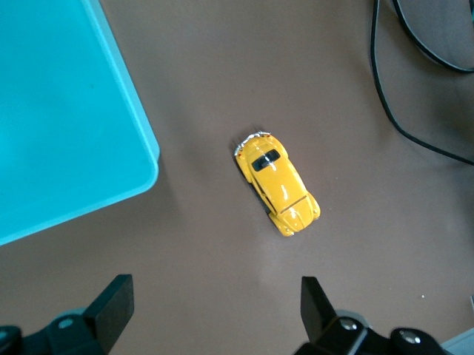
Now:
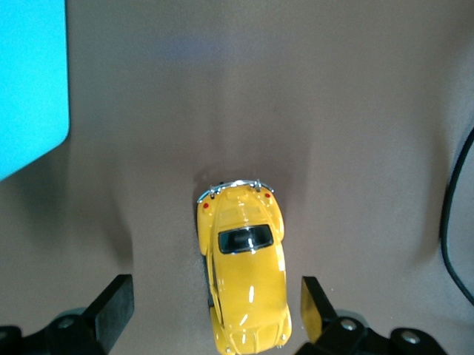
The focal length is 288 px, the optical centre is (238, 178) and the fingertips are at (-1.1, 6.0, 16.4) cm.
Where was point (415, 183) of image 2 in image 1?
[353, 93]
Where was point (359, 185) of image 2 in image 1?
[320, 109]
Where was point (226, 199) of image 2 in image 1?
[248, 147]
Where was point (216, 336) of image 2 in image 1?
[279, 227]
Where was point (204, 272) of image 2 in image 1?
[255, 193]
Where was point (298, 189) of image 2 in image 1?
[286, 127]
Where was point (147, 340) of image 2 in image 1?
[243, 249]
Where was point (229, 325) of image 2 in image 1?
[279, 210]
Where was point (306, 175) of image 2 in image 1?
[286, 117]
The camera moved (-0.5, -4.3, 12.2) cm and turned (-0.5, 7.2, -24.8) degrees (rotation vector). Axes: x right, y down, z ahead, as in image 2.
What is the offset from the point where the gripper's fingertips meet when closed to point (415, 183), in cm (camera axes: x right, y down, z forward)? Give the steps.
Match in image 1: (353, 93)
Lens distortion: small
Without the rotation = (353, 93) rotated by (0.5, -7.2, 24.8) degrees = (338, 141)
Shift in x = 338 - 415 = -77 px
Pixels from centre = 338 - 238 = 100 px
Depth = (focal length · move right - pixels from centre · move ahead) / shift = (288 · (-0.5) - 100 · 12.2) / (-77) = (-144 - 1220) / (-77) = -1364 / (-77) = 17.7 cm
Right of the camera = (x - centre x) · depth / focal length = (415 - 238) · 17.7 / 288 = 10.9 cm
Down from the camera = (y - centre y) · depth / focal length = (183 - 178) · 17.7 / 288 = 0.3 cm
From the fingertips = (right, down, depth) - fingertips = (10.9, 0.3, 17.7) - (-1.1, 6.0, 16.4) = (12.0, -5.7, 1.3) cm
Between the fingers? no
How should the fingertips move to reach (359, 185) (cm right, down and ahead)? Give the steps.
Match in image 1: (320, 109)
Lens distortion: small
Without the rotation = (320, 109) rotated by (0.5, -7.2, 24.8) degrees = (304, 141)
Shift in x = 304 - 359 = -55 px
Pixels from centre = 304 - 238 = 66 px
Depth = (focal length · move right - pixels from centre · move ahead) / shift = (288 · (-0.5) - 66 · 12.2) / (-55) = (-144 - 805.2) / (-55) = -949.2 / (-55) = 17.3 cm
Right of the camera = (x - centre x) · depth / focal length = (359 - 238) · 17.3 / 288 = 7.3 cm
Down from the camera = (y - centre y) · depth / focal length = (185 - 178) · 17.3 / 288 = 0.4 cm
From the fingertips = (right, down, depth) - fingertips = (7.3, 0.4, 17.3) - (-1.1, 6.0, 16.4) = (8.4, -5.6, 0.9) cm
Between the fingers? no
